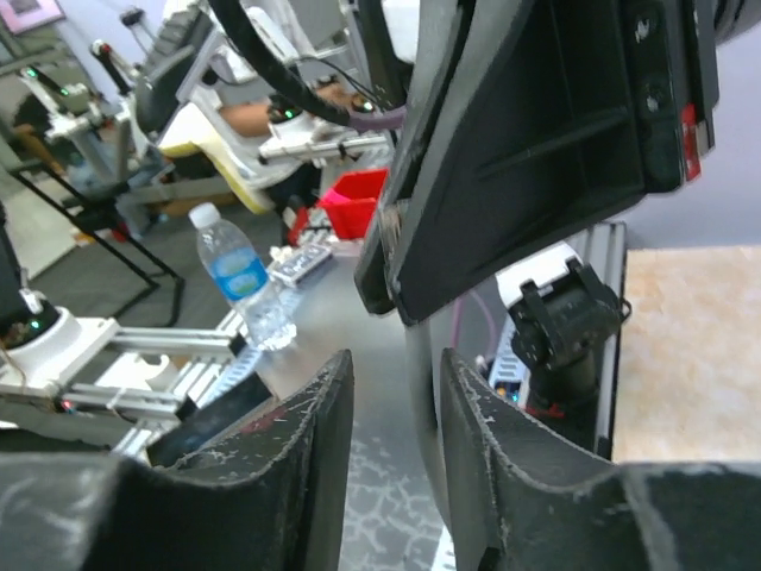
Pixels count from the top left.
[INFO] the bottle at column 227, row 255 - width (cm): 6.1
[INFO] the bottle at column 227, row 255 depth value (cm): 64.5
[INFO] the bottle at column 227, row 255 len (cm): 22.8
